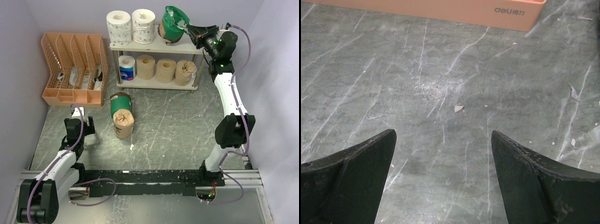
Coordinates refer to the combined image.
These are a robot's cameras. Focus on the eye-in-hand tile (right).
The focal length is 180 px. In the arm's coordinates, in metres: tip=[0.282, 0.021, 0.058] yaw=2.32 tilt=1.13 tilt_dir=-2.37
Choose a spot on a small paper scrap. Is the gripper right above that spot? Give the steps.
Small paper scrap: pixel (459, 109)
Going straight down, the gripper lands at: (454, 142)
Gap right in the picture: about 0.006 m
Gap up in the picture: about 0.036 m
Picture right, in the arm's axes = (cos(yaw), sin(yaw)) = (cos(2.32), sin(2.32)) = (-0.681, 0.732)
Picture up, in the arm's axes = (-sin(yaw), cos(yaw)) = (-0.732, -0.681)
Move = gap right * picture right + gap up * picture up = 0.006 * (-0.681, 0.732) + 0.036 * (-0.732, -0.681) = (-0.030, -0.020) m
Goal = tip + move = (0.282, 0.021) + (-0.030, -0.020) = (0.252, 0.001) m
Length of the move = sqrt((-0.030)^2 + (-0.020)^2) = 0.036 m
Lined up (within 0.02 m)? 0.036 >= 0.02, so no
